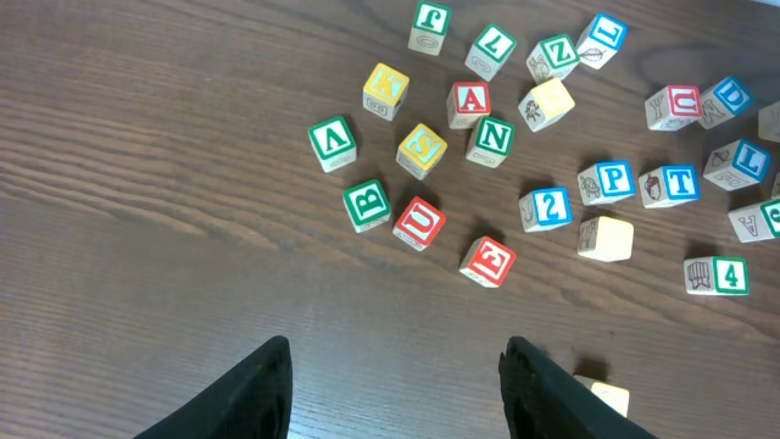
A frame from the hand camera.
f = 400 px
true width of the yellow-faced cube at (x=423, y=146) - 31 millimeters
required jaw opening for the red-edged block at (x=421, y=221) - 30 millimeters
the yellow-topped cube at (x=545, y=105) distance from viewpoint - 337 millimeters
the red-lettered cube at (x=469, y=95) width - 37 millimeters
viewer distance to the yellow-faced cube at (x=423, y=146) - 319 millimeters
